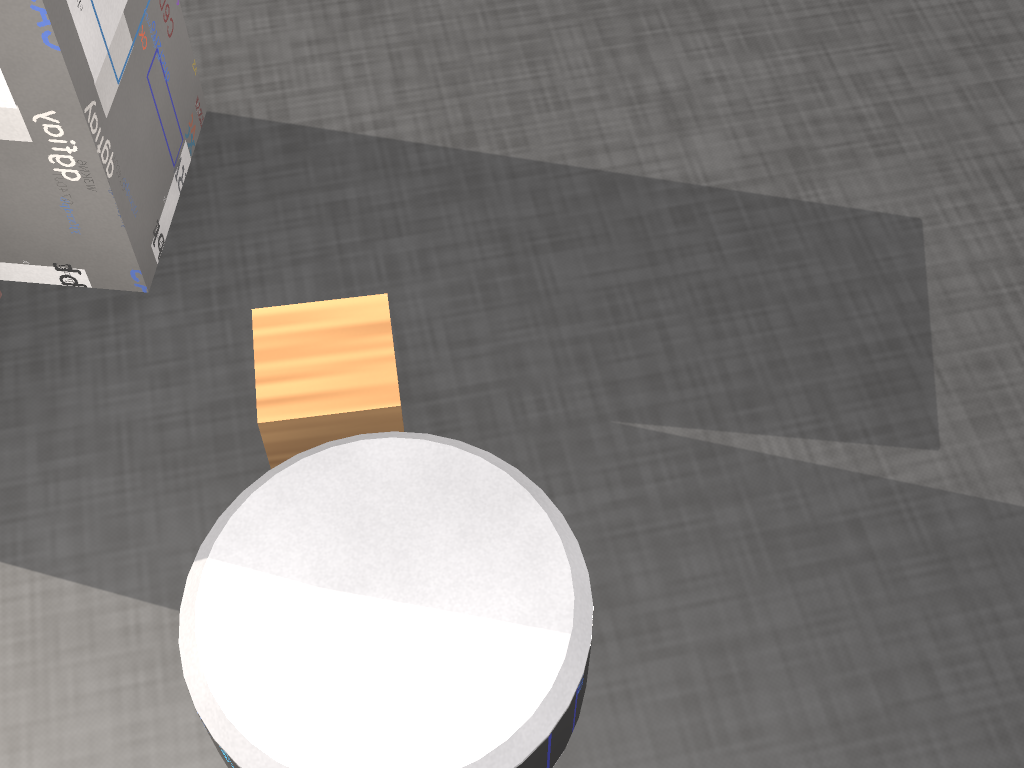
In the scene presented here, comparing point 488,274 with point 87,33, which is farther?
point 488,274

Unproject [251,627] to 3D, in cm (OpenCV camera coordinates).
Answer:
(-5.2, 4.9, 27.4)

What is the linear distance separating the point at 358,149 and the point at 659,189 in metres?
0.09

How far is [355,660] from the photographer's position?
270 mm

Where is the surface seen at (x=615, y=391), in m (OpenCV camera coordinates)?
(0.026, 0.002, 0.347)

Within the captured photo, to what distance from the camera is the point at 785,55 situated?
0.41 m

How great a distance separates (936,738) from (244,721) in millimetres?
149

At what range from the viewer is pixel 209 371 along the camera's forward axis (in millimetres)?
351

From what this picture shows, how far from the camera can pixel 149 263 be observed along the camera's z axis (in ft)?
1.19

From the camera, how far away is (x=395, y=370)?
0.31m

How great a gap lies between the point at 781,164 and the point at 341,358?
15.1cm

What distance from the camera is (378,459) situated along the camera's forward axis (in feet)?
0.97

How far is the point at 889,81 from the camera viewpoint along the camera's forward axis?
409 mm

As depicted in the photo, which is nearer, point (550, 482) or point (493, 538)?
point (493, 538)

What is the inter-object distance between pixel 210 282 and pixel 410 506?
4.39 inches

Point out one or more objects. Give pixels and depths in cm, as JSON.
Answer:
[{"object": "can", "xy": [389, 613], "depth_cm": 27.6}]

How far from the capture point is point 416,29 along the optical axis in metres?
0.42

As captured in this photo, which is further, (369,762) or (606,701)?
(606,701)
